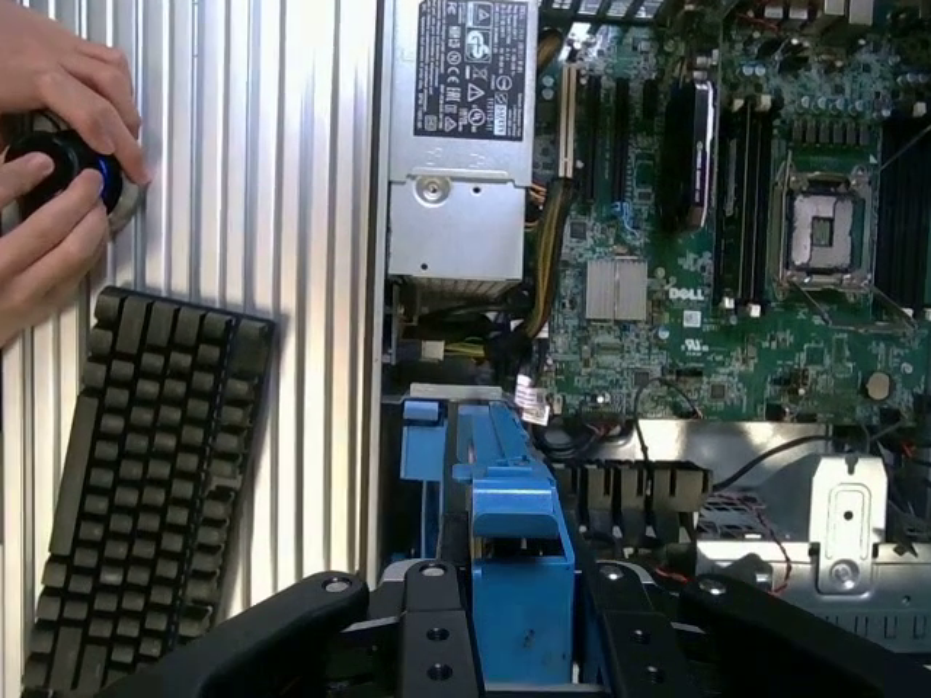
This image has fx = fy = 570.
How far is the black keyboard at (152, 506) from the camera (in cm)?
39.2
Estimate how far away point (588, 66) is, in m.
0.41
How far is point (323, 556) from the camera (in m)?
0.44
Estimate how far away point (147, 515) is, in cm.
40.1
